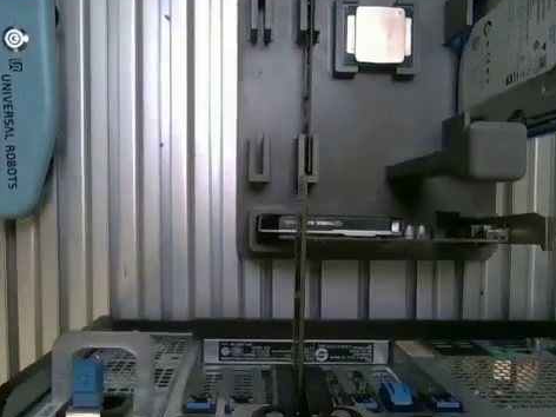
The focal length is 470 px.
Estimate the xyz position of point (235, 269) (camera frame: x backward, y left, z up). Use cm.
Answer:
(-36.4, 3.4, -4.8)

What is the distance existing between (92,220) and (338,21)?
24.2 centimetres

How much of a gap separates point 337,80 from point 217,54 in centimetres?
9.6

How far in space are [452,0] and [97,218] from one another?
31.9cm

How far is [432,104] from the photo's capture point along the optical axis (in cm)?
37.5

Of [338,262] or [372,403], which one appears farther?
[338,262]

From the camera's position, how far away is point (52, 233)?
0.352 m

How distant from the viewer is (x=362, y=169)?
0.370m

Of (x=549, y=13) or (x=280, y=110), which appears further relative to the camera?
(x=280, y=110)

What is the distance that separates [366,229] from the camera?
0.972 feet

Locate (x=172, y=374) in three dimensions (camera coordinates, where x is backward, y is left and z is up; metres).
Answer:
(-0.267, 0.063, -0.098)

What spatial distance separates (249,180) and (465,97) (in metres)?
0.177

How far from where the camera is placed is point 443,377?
273 millimetres

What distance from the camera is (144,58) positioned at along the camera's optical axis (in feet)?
1.191

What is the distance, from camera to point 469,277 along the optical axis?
0.380 meters

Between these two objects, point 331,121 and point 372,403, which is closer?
point 372,403

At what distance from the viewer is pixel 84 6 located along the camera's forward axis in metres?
0.361
